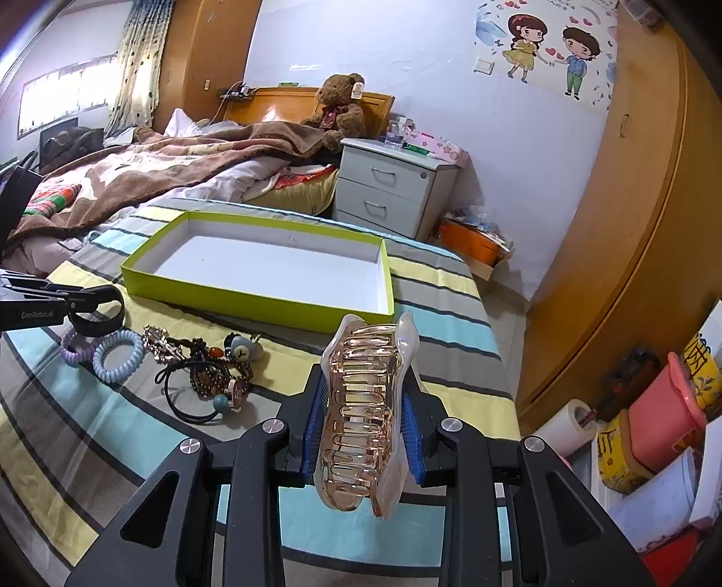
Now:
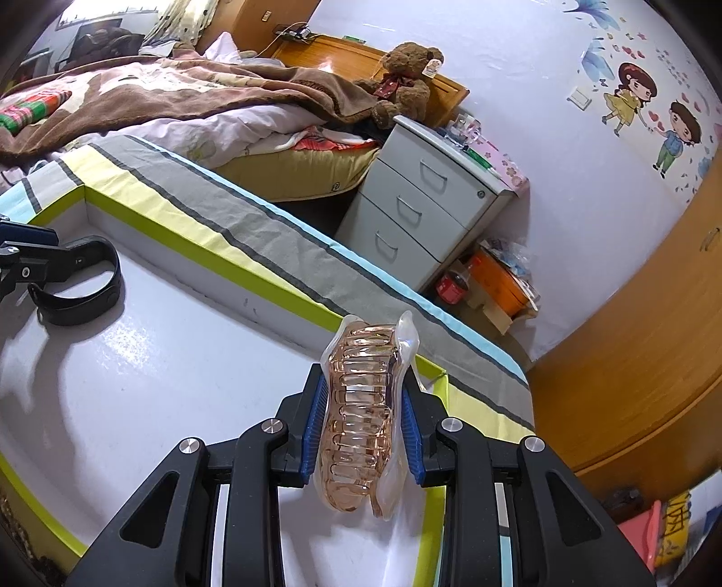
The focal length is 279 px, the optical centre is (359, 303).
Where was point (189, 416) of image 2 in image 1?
[277, 272]
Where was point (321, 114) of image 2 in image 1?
[285, 156]
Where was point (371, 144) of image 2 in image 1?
[331, 167]
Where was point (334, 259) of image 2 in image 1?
[323, 224]
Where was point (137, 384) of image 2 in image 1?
[251, 268]
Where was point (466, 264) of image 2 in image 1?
[436, 235]
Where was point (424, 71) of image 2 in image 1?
[352, 95]
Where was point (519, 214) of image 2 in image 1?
[469, 181]
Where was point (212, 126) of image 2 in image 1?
[214, 186]
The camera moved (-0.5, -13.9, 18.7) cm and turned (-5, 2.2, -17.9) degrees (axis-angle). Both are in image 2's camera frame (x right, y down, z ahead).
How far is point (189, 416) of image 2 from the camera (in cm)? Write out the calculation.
Same point in image 1: (277, 272)
Lens distortion: too large to triangulate
Depth by eye ~ 10.2 cm
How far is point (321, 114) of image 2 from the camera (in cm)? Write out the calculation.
Same point in image 1: (285, 156)
Lens distortion: too large to triangulate
Depth by eye ~ 69.8 cm
